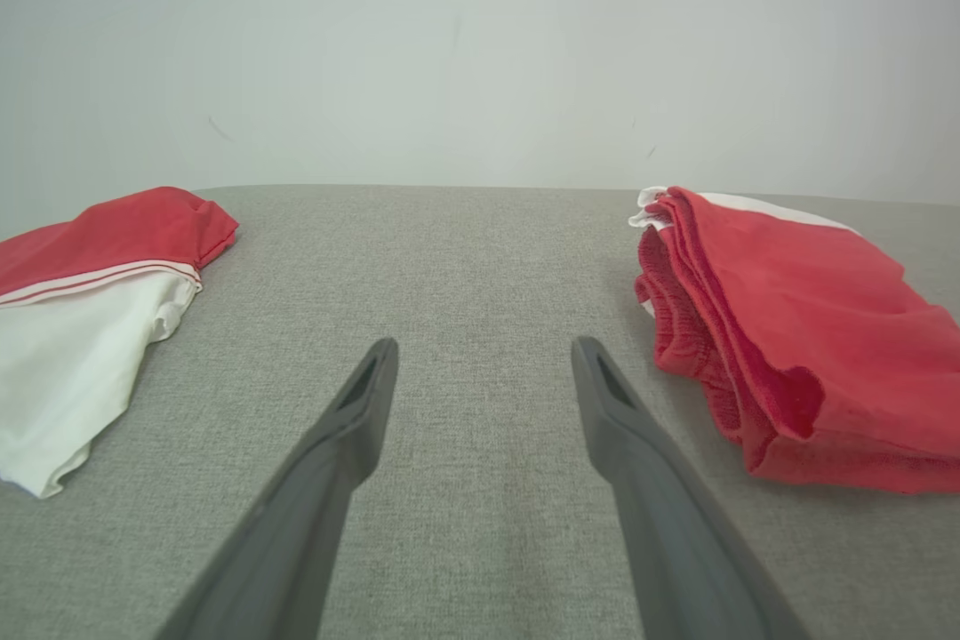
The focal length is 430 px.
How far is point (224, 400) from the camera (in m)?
0.205
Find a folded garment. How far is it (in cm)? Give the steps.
Pixel: (808, 338)
Edges: (658, 187), (940, 492)
Apparent size = √((940 - 658)² + (492 - 187)²) = 415 px
Real size ≈ 18.0 cm
Distance from the camera = focal length × real size / apparent size = 430 × 18.0 / 415 = 18.7 cm
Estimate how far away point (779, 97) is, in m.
0.548
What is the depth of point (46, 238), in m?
0.242
